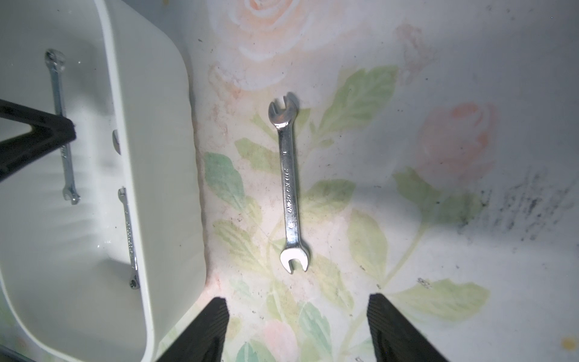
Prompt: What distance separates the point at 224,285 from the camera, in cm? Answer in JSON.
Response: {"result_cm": 18.6}

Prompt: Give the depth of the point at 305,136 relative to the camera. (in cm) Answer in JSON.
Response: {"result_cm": 14.6}

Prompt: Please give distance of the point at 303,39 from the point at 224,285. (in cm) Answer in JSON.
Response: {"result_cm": 19.6}

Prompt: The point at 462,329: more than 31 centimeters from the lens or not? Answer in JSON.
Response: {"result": false}

